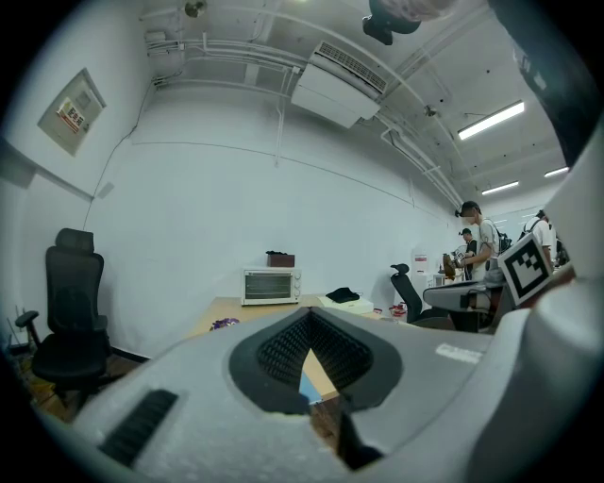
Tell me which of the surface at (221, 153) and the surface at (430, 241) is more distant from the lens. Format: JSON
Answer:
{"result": "surface at (430, 241)"}
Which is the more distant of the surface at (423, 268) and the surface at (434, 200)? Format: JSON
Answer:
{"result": "surface at (434, 200)"}
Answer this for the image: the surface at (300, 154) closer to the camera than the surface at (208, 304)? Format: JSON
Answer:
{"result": false}
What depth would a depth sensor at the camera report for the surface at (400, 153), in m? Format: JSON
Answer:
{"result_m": 2.44}
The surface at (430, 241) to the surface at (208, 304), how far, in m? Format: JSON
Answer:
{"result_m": 3.79}
